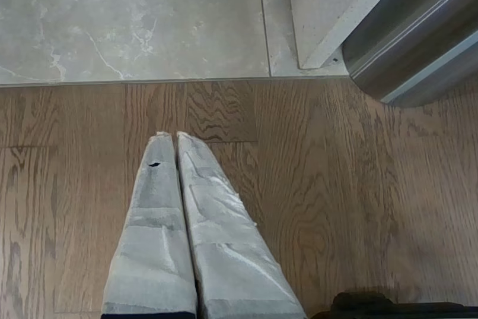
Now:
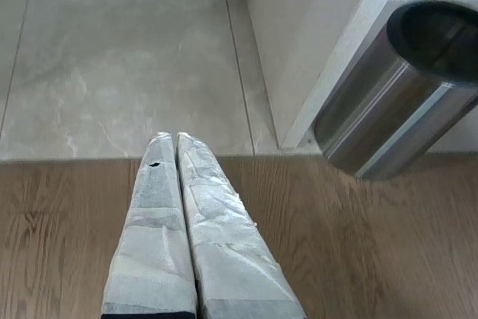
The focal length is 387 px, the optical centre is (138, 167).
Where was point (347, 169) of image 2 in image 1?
[374, 94]
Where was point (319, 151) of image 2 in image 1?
[346, 72]
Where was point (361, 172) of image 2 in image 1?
[390, 97]
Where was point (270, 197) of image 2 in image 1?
[285, 127]
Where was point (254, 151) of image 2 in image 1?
[270, 73]
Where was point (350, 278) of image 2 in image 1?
[365, 216]
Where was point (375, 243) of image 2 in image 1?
[396, 179]
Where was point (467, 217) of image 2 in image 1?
out of view
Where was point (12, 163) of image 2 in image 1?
out of view
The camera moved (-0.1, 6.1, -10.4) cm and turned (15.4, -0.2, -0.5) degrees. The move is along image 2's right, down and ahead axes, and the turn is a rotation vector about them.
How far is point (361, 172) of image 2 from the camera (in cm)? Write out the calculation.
Match in image 1: (390, 97)
Lens distortion: small
Corrected for the turn = (390, 97) rotated by (-15.4, 0.2, 0.5) degrees = (389, 204)
Disparity in y = 204 − 172 = 32 px
Pixels from centre = 204 − 167 = 37 px
Depth = (focal length × move down − pixels from centre × move ahead) ÷ disparity = (387 × 6.1 − 37 × (-10.4)) ÷ 32 = (2360.7 − (-384.8)) ÷ 32 = 2745.5 ÷ 32 = 85.8 cm
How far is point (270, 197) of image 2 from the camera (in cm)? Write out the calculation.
Match in image 1: (285, 127)
Lens distortion: small
Corrected for the turn = (285, 127) rotated by (-15.4, 0.2, 0.5) degrees = (288, 233)
Disparity in y = 233 − 197 = 36 px
Pixels from centre = 233 − 167 = 66 px
Depth = (focal length × move down − pixels from centre × move ahead) ÷ disparity = (387 × 6.1 − 66 × (-10.4)) ÷ 36 = (2360.7 − (-686.4)) ÷ 36 = 3047.1 ÷ 36 = 84.6 cm
